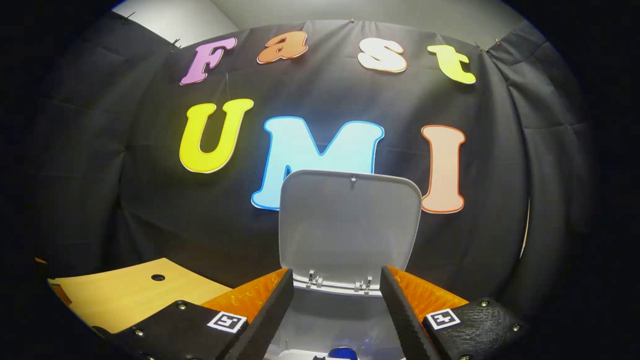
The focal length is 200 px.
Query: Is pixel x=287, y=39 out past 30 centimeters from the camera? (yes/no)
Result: Yes.
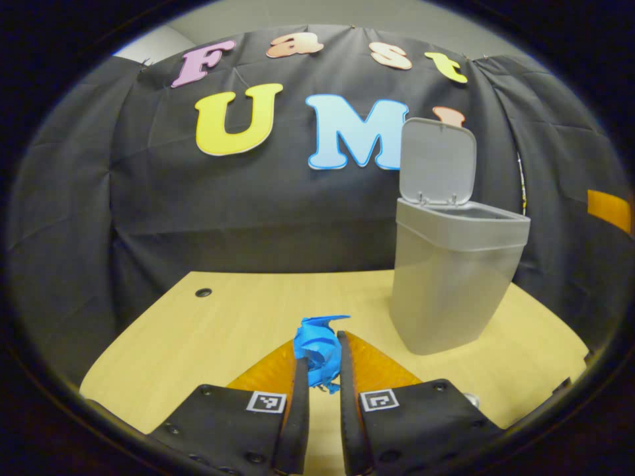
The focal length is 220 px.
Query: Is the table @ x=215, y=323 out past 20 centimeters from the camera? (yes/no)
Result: Yes.
